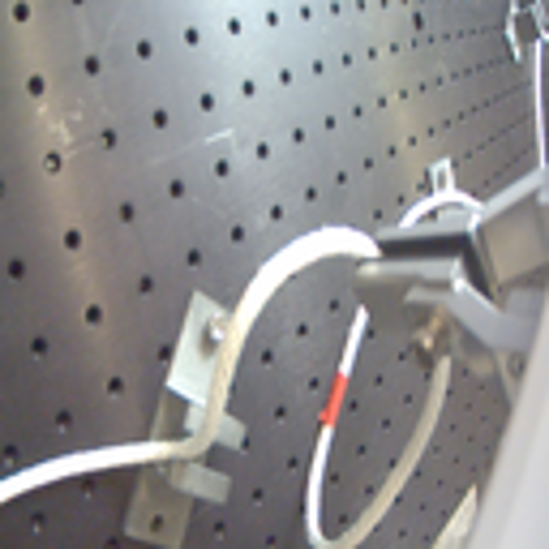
Query: Depth reading at the spot at [263, 229], in m?
Result: about 0.222 m
Query: Now find how far the spot at [263, 229] is from the spot at [66, 27]. Answer in m.
Result: about 0.117 m
Query: How much larger is the depth of the spot at [465, 139] than that of the spot at [405, 113], in m?
Result: about 0.049 m
Query: Nearer to camera: the spot at [302, 199], or the spot at [203, 195]?
Result: the spot at [203, 195]
Query: Could you work out the distance between the spot at [302, 199] and the spot at [465, 139], in m?
Result: about 0.180 m
Query: Compute the norm of the vector from the spot at [203, 195] to the spot at [315, 495]. Answer in m.
Result: about 0.136 m
Query: Is the gap between the camera and the spot at [315, 495] smaller than 0.5 m?
Result: yes
